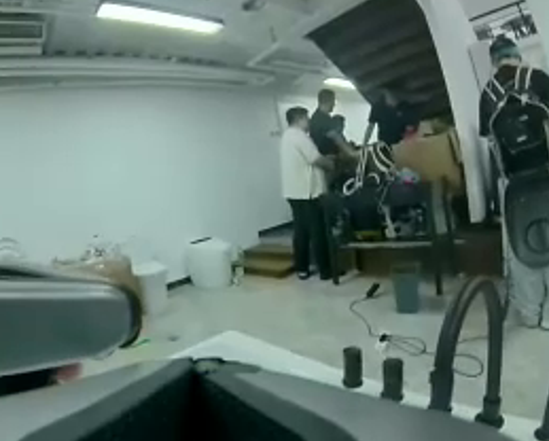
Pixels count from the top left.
Q1. What's the z-distance of the spot at column 30, row 219 from the camera in m?
A1. 2.47

Q2. Measure how far the spot at column 9, row 13 and the spot at column 160, row 68 are from each other. Give it in m.
A2. 1.65

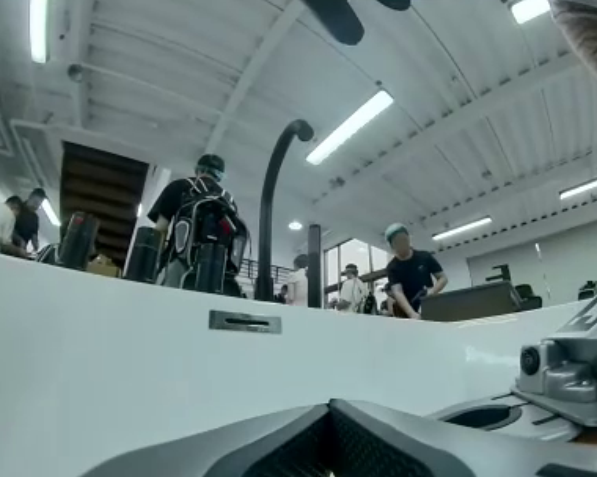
Q3. What's the z-distance of the spot at column 131, row 313 from the camera in m?
A3. 0.24

Q4. Measure how far the spot at column 369, row 99 and the spot at column 402, row 195 are from each other. Give it in m.
A4. 2.10

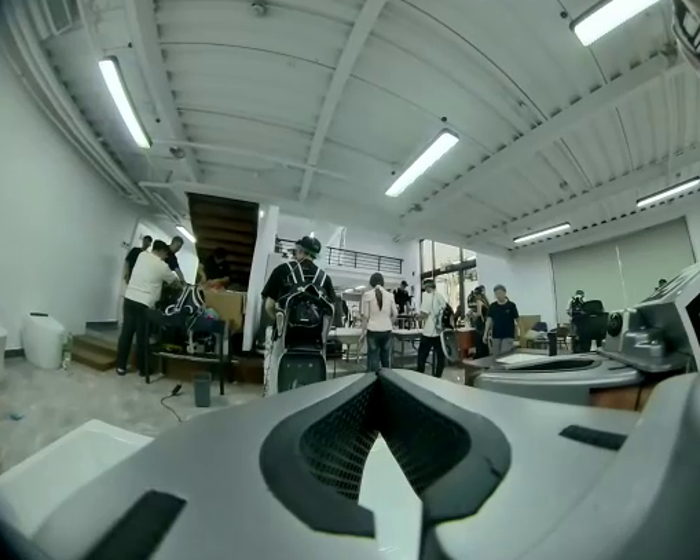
Q5. What's the z-distance of the spot at column 242, row 152 from the camera in m?
A5. 2.09

Q6. Measure how far the spot at column 244, row 161 and the spot at column 406, row 150 are from each other. Give it in m.
A6. 2.12

